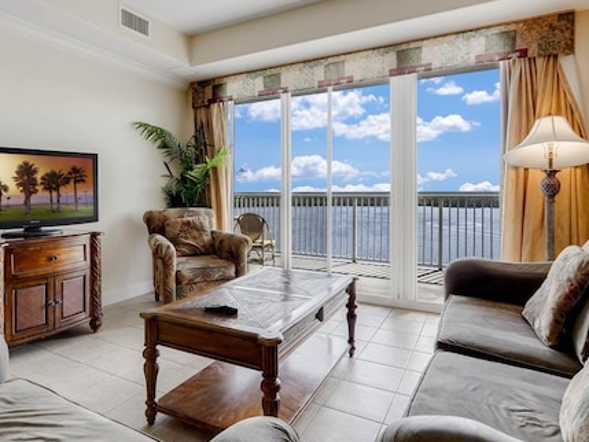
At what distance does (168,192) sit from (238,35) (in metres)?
1.88

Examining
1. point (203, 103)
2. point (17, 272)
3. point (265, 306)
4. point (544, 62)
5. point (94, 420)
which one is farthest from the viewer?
point (203, 103)

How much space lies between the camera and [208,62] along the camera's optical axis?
3.68 metres

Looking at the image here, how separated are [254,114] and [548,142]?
9.56 feet

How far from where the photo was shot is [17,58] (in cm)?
273

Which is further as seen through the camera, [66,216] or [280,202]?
[280,202]

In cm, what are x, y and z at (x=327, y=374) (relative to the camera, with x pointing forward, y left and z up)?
(222, -18, -87)

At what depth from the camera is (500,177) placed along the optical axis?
3203mm

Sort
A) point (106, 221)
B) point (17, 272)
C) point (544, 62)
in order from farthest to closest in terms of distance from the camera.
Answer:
1. point (106, 221)
2. point (544, 62)
3. point (17, 272)

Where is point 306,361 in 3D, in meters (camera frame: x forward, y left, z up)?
(2.38, -0.07, -0.86)

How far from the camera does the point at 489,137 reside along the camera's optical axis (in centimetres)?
329

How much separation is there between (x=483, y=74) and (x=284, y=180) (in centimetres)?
212

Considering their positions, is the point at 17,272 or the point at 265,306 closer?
the point at 265,306

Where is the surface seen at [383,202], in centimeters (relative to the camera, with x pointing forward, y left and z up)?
(482, -113, 25)

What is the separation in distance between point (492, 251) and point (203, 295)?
352 cm

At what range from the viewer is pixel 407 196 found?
11.5 ft

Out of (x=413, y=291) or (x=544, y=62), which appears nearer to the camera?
(x=544, y=62)

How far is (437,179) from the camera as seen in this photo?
3.69 metres

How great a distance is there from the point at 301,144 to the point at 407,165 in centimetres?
117

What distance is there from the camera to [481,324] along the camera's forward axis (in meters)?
1.88

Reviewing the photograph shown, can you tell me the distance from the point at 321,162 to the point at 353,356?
2.07 m

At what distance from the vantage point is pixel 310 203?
16.7 ft

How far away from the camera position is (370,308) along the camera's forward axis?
12.0 feet
